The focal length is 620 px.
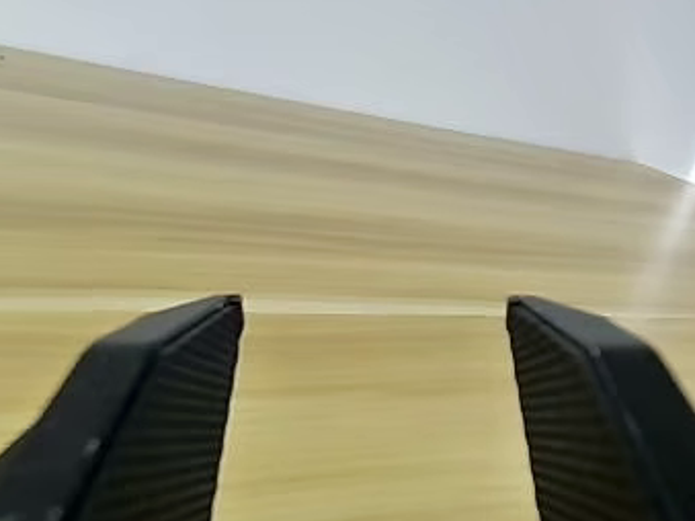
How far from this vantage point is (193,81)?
607 mm

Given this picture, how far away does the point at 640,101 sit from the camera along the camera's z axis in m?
0.81

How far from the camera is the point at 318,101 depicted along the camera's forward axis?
2.160 feet

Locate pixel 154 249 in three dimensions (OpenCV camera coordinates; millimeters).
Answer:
(-87, -5, 284)

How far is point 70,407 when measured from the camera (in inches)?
2.58

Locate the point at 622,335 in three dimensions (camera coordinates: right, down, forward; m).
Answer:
(0.033, 0.009, 0.075)

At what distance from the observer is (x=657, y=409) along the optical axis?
0.06 metres

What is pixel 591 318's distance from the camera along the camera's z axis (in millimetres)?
82

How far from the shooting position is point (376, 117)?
0.68m

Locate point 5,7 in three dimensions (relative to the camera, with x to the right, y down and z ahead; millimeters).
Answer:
(-288, -214, 526)

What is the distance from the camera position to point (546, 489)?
8.4cm

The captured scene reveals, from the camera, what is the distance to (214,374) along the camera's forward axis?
3.55 inches
